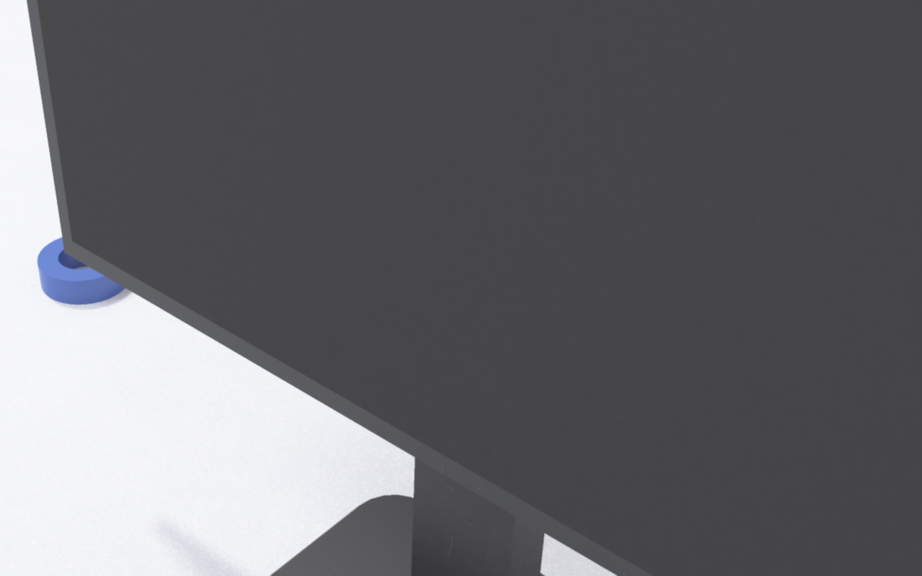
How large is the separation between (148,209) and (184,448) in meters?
0.205

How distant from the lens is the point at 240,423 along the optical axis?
80.2 cm

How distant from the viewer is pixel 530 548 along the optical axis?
1.946 ft

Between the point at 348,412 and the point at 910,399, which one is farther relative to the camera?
the point at 348,412

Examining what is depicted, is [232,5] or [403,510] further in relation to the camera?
[403,510]

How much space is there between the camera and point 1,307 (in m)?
0.887

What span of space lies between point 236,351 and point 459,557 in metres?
0.140

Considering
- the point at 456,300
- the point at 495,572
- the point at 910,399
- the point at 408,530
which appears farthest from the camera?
the point at 408,530

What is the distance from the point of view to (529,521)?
0.546 m

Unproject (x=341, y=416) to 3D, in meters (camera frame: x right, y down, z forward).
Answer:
(-0.072, 0.077, 0.811)

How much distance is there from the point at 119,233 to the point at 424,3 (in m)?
0.253

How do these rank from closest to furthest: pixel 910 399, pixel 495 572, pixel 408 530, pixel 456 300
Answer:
pixel 910 399
pixel 456 300
pixel 495 572
pixel 408 530

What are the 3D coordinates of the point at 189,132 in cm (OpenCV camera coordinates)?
(-11.6, -6.6, 57.8)

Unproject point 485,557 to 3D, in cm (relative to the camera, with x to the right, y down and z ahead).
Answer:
(1.1, 11.8, 59.2)

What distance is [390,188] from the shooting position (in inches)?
20.15

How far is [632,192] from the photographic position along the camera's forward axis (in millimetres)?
438

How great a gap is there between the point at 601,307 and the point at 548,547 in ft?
0.962

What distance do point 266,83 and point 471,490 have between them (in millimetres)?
191

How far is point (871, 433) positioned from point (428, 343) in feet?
0.605

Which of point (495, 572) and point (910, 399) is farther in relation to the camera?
point (495, 572)

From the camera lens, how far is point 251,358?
0.625 meters

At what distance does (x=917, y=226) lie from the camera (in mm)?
378

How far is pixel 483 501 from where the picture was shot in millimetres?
576
